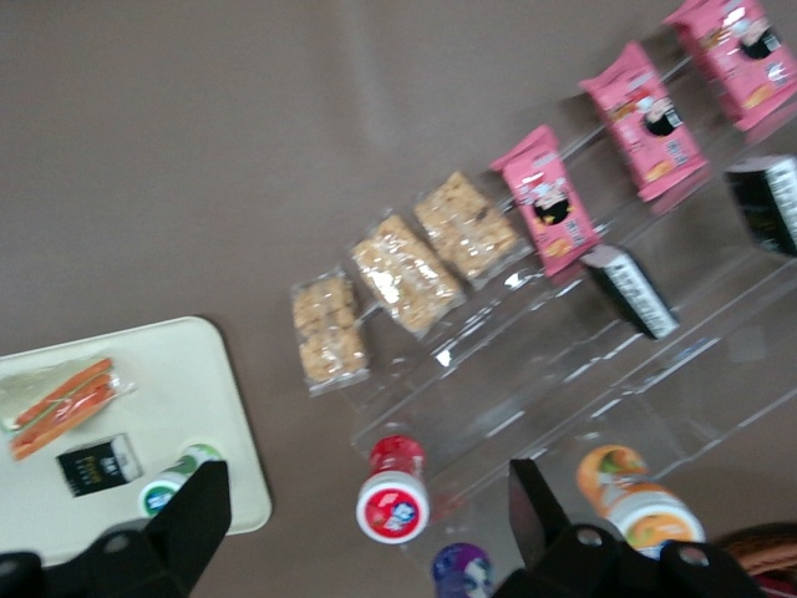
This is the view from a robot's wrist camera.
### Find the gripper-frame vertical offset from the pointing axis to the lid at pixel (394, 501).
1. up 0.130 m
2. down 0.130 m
2

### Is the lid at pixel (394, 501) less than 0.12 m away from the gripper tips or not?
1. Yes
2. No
2

